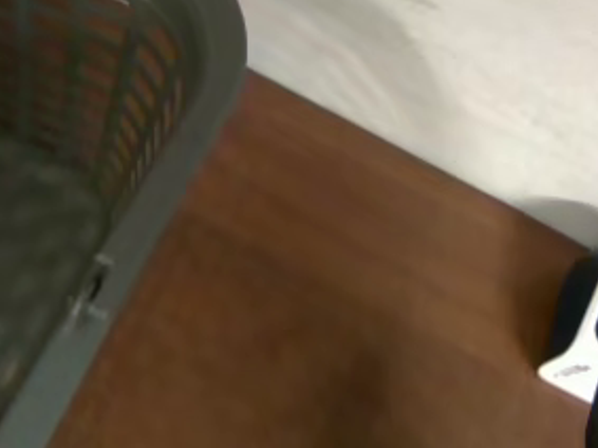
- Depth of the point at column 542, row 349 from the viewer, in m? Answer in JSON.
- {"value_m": 0.624}
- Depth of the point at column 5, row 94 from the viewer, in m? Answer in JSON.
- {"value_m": 0.464}
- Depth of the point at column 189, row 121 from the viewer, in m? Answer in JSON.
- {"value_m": 0.283}
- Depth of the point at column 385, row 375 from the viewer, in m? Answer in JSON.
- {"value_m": 0.574}
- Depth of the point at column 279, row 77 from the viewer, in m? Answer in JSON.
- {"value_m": 0.631}
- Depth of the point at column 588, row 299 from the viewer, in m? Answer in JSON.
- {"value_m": 0.576}
